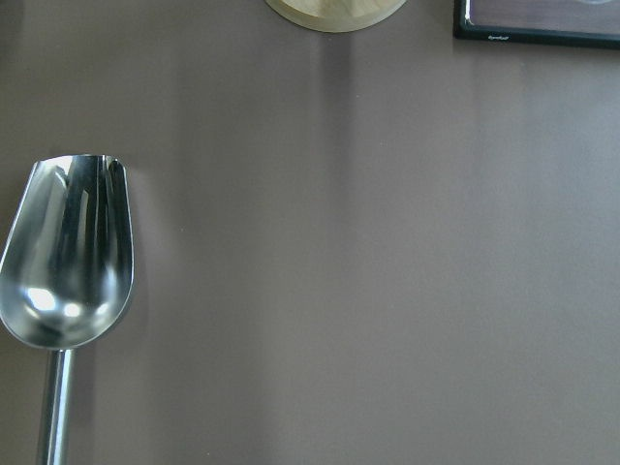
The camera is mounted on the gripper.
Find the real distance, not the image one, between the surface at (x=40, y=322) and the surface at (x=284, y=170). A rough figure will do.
~210mm

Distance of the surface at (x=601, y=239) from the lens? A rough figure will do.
~353mm

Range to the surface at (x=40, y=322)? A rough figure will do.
~321mm

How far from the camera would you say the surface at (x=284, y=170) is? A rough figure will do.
~353mm

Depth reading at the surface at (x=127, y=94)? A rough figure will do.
~353mm

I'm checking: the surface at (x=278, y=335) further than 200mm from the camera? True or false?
True

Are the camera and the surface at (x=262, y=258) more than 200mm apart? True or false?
True

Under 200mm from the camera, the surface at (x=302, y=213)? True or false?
False

